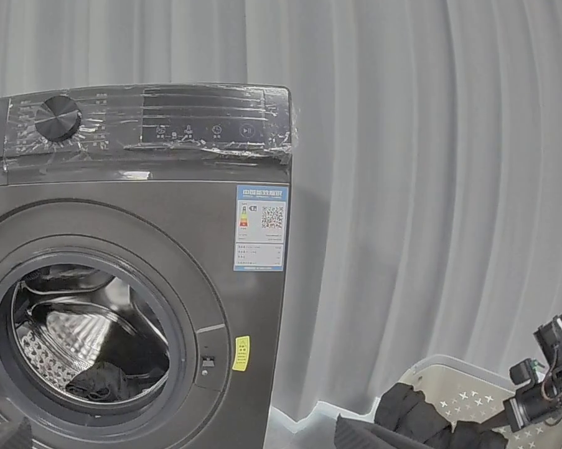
[INFO] 3D dist the point at x=124, y=76 to the point at x=300, y=209 (cm): 61.1
[INFO] which farther the point at x=124, y=76 vs the point at x=257, y=185: point at x=124, y=76
[INFO] the point at x=401, y=183 distance from lens (cm): 91.6
[INFO] estimated depth of the point at x=444, y=137 (cm): 95.7
[INFO] depth of the point at x=279, y=33 (cm): 84.0
[INFO] the point at x=361, y=37 distance from viewpoint (cm): 89.6
